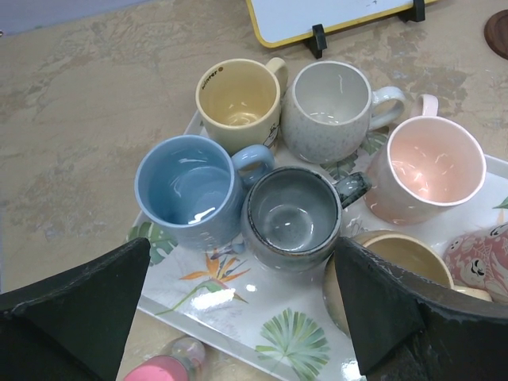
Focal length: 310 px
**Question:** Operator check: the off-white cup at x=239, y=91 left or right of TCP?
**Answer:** left

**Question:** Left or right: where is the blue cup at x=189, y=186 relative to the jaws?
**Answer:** left

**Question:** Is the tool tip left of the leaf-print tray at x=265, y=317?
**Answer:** yep

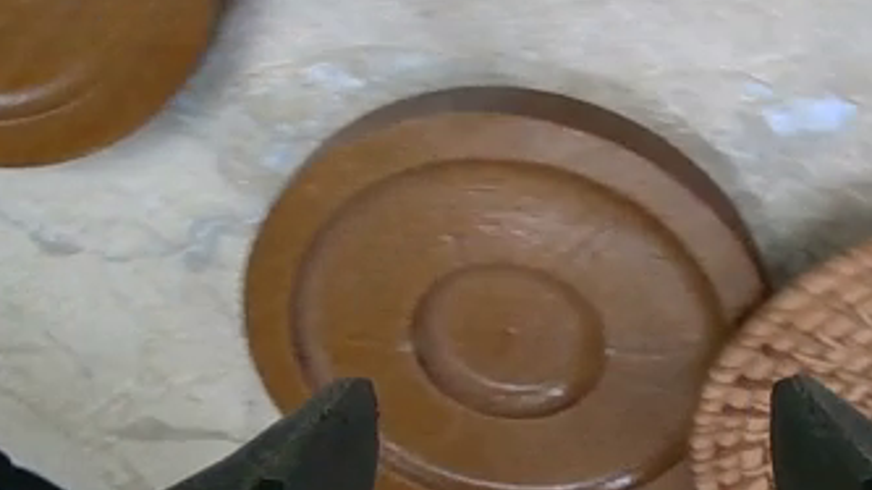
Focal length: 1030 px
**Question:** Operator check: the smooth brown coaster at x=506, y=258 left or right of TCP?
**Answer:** left

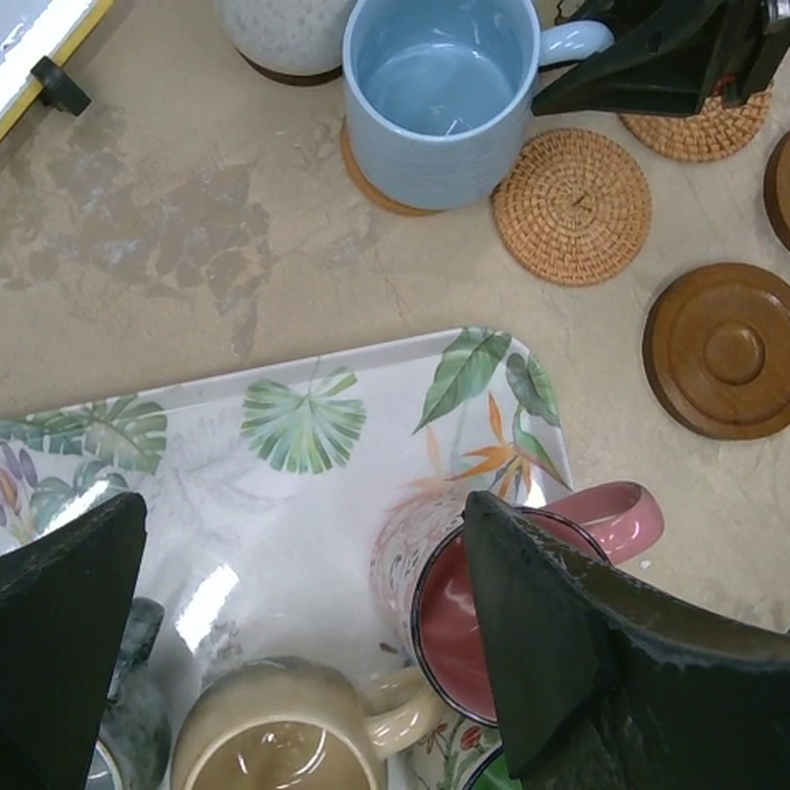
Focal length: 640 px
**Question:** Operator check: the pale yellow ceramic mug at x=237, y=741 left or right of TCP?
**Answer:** left

